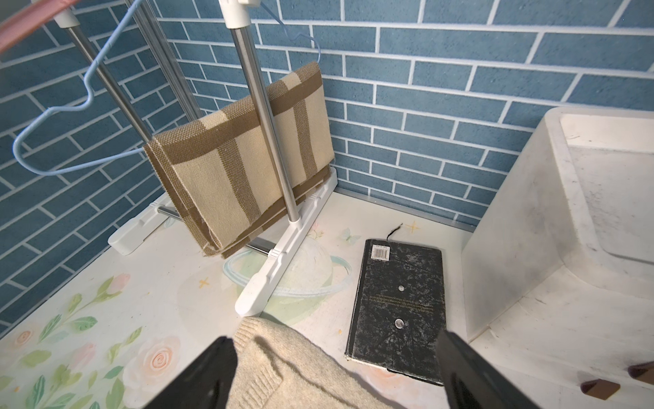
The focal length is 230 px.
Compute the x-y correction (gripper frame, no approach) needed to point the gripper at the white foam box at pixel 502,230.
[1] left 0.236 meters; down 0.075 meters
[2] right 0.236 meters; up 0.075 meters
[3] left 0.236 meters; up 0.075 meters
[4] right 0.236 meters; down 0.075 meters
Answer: [4]
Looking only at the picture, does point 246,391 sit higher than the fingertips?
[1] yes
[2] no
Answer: [2]
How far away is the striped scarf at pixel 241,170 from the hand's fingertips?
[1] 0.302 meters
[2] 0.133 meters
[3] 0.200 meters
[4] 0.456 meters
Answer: [1]
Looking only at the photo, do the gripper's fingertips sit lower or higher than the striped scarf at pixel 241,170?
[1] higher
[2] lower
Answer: [2]
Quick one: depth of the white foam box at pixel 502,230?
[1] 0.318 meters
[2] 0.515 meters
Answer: [1]
